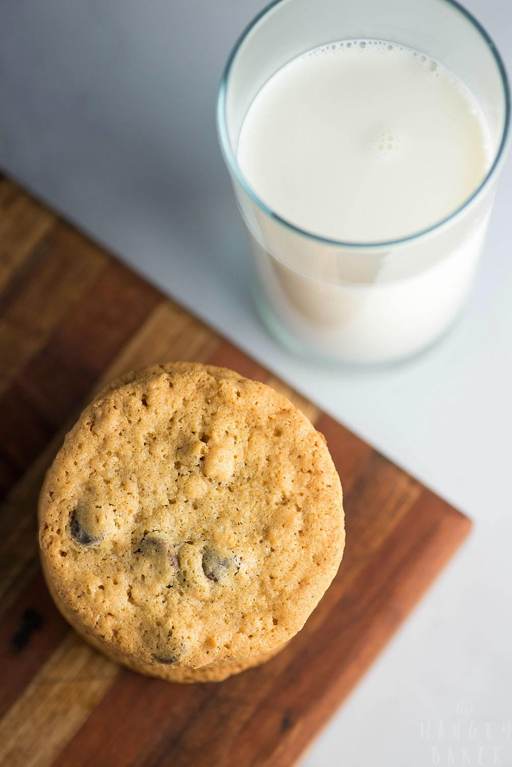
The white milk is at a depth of 32.4 centimetres.
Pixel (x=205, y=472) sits 31.1 centimetres from the camera.
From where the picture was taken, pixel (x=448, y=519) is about 37.5 centimetres away.
